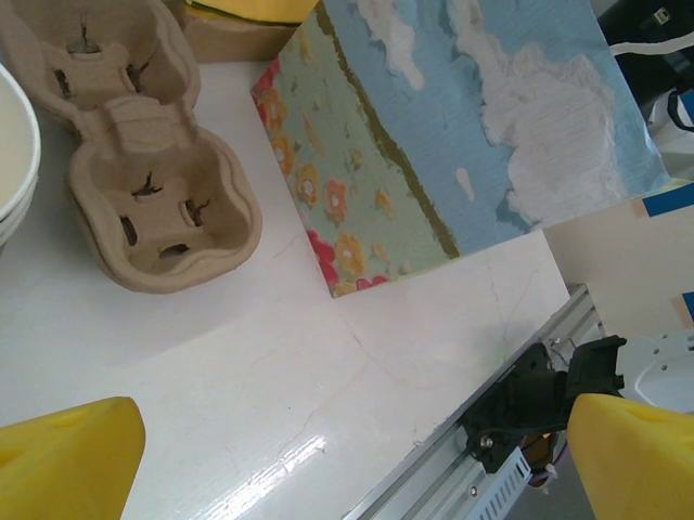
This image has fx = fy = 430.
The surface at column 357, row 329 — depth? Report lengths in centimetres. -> 39.8 centimetres
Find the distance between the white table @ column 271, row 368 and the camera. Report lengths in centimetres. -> 33.7 centimetres
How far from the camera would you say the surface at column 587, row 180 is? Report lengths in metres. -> 0.210 metres
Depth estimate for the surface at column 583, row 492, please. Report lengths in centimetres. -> 56.0 centimetres
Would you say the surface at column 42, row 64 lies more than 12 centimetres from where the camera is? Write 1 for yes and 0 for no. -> 1
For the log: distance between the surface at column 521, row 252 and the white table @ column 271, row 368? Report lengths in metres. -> 0.431 metres
